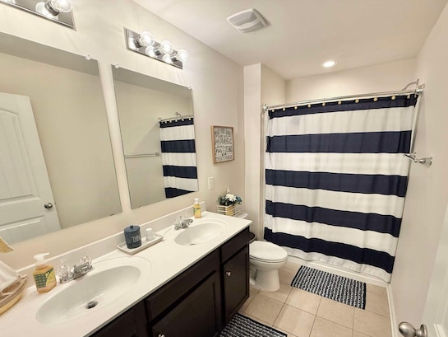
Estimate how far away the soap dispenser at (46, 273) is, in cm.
97.4
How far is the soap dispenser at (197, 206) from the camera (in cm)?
187.2
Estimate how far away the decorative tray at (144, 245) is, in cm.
136.0
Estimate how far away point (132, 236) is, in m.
1.32
